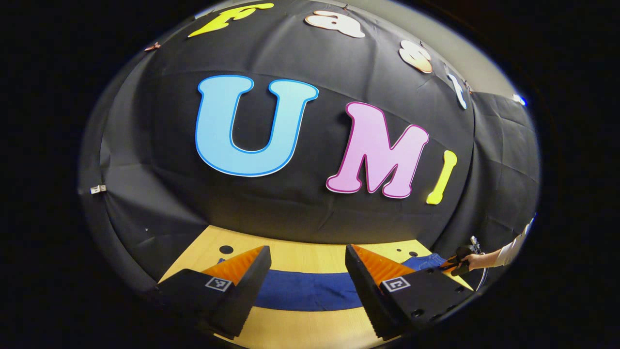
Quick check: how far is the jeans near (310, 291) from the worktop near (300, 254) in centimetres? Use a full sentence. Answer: A string stretched from the jeans near (310, 291) to the worktop near (300, 254) would measure 19.8 centimeters.
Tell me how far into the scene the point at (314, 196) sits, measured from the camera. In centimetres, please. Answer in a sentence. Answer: The distance from the camera to the point at (314, 196) comes out to 48.1 centimeters.
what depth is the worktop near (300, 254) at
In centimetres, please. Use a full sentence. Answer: The worktop near (300, 254) appears at a camera distance of 54.5 centimeters.
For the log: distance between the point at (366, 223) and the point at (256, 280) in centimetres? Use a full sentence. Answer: The direct distance between the point at (366, 223) and the point at (256, 280) works out to 55.8 centimeters.
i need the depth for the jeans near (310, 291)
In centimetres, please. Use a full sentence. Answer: The jeans near (310, 291) have a depth from the camera of 35.9 centimeters.
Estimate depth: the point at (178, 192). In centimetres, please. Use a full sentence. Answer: The point at (178, 192) appears at a camera distance of 42.5 centimeters.
